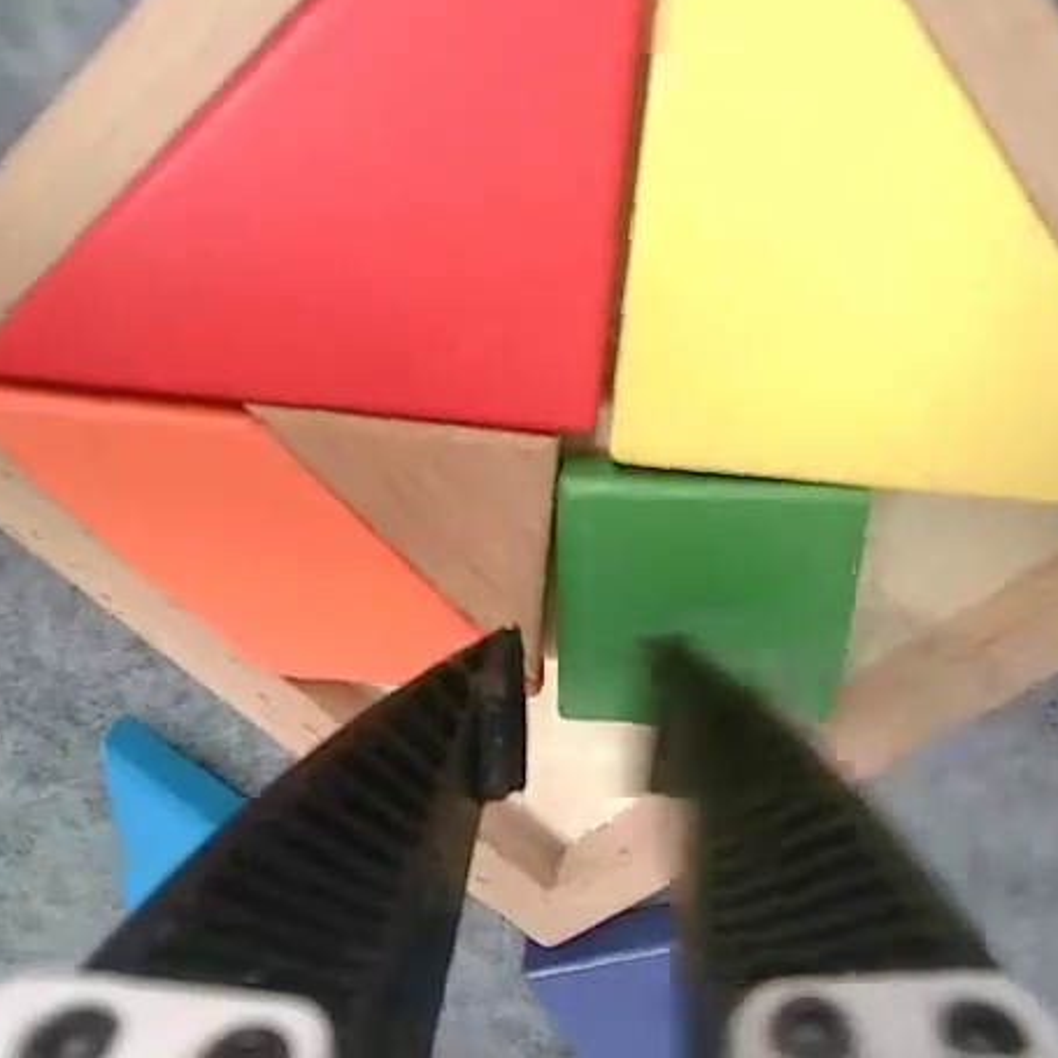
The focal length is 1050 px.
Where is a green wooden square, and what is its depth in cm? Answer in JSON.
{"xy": [712, 582], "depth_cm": 12.4}
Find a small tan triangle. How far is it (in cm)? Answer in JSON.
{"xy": [431, 503], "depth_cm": 12.2}
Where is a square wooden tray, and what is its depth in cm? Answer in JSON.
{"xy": [105, 187], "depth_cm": 10.6}
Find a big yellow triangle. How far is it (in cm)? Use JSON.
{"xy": [852, 268], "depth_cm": 10.9}
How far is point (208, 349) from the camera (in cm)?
11.3
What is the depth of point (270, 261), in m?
0.108
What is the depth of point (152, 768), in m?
0.149
